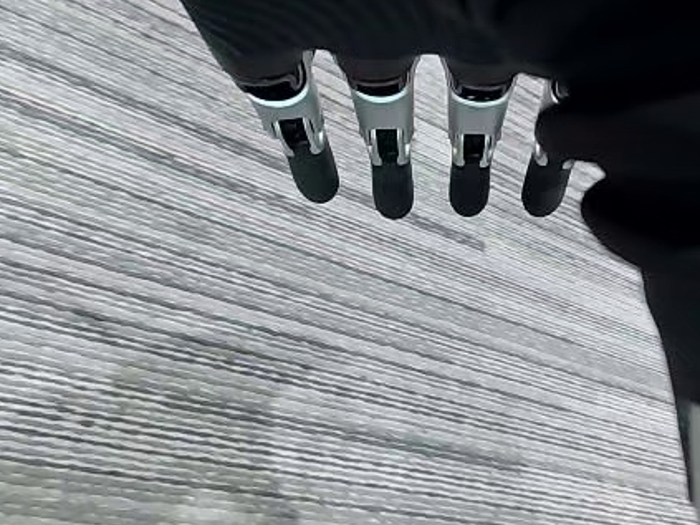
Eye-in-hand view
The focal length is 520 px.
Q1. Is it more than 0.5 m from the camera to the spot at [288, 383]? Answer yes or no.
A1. No.

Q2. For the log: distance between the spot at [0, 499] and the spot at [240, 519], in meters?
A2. Around 0.111 m.

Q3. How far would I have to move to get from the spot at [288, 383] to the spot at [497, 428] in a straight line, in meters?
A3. I'd say 0.176 m.

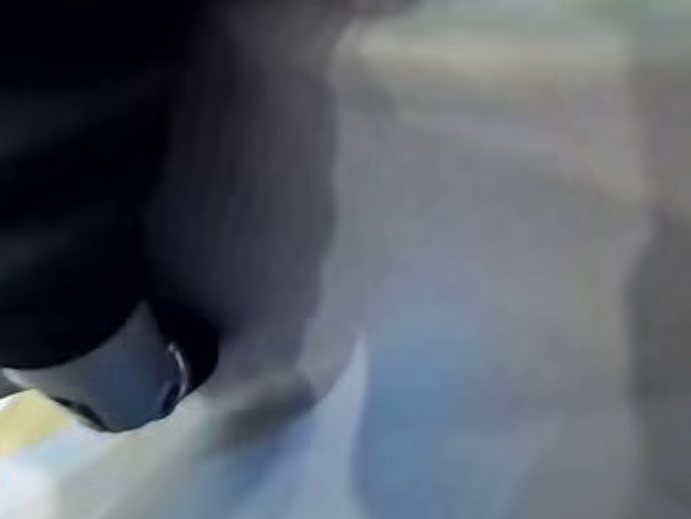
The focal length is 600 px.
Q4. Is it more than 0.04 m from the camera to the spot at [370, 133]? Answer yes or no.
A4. Yes.

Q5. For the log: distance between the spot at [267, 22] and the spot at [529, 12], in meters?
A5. Around 0.041 m.

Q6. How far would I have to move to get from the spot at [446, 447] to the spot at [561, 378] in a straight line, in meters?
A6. I'd say 0.020 m.

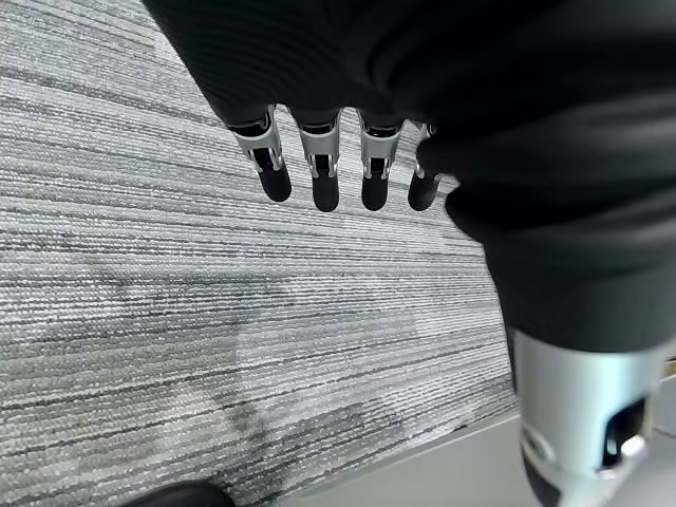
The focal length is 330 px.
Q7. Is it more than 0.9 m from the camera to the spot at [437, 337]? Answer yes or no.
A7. No.

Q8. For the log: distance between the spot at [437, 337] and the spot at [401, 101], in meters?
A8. Around 0.444 m.

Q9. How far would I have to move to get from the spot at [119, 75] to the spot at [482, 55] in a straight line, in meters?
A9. I'd say 0.438 m.

